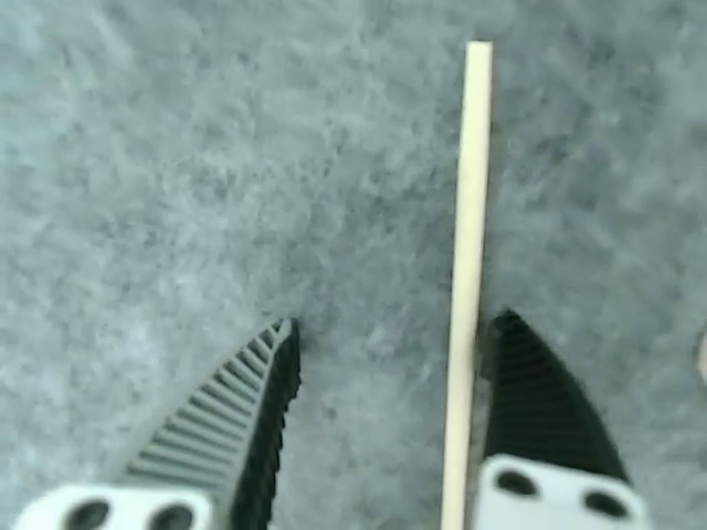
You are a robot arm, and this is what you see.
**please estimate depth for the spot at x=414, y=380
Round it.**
14 centimeters.

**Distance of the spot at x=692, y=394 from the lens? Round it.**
13 centimeters.

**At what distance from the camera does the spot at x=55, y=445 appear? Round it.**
15 centimeters.

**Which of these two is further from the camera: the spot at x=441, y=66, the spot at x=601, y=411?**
The spot at x=601, y=411.

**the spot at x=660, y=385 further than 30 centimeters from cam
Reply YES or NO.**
NO.

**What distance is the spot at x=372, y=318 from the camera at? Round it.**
13 centimeters.

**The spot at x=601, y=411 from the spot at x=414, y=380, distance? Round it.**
5 centimeters.

